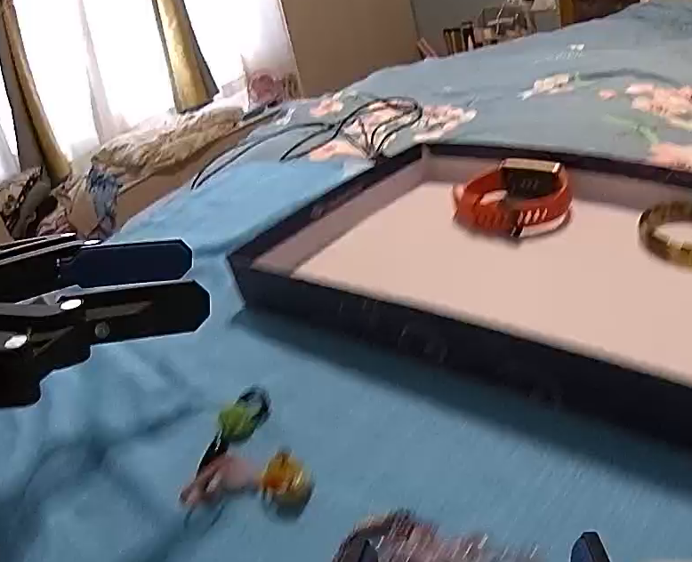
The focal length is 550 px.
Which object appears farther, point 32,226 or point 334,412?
point 32,226

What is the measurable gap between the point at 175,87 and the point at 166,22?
33.8 centimetres

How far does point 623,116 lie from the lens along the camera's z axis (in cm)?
57.5

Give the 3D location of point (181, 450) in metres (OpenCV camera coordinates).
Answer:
(-0.075, 0.069, 0.224)

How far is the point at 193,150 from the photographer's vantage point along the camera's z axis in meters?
2.240

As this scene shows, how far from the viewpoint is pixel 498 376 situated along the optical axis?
195 mm

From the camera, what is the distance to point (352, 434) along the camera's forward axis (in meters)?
0.203

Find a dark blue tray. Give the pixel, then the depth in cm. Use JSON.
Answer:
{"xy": [539, 371], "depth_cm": 17.8}

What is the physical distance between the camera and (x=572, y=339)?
0.695ft

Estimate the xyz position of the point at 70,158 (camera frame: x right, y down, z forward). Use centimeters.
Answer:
(-128.0, -62.6, 226.8)

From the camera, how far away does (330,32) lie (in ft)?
8.403

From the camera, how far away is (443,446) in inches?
7.20

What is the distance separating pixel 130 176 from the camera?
2138mm

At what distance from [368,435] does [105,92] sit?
259.7 centimetres

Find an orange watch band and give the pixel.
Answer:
(515, 197)

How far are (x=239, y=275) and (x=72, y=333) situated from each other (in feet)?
0.483

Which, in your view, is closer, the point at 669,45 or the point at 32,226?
the point at 669,45

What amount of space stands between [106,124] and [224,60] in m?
0.677

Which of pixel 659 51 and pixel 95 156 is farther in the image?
pixel 95 156
